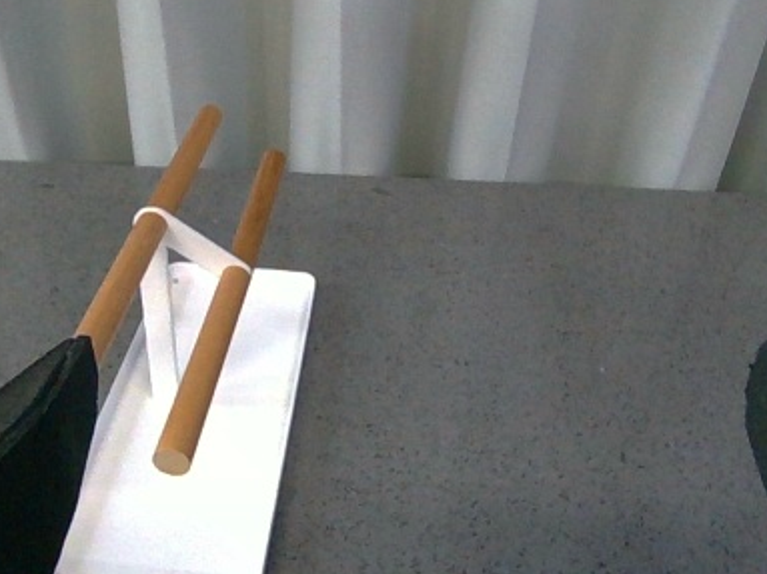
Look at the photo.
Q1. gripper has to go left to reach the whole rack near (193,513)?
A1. Yep

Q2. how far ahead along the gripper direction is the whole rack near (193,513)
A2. About 19.2 cm

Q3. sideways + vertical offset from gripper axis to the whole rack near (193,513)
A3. Left by 8.3 cm and down by 26.6 cm

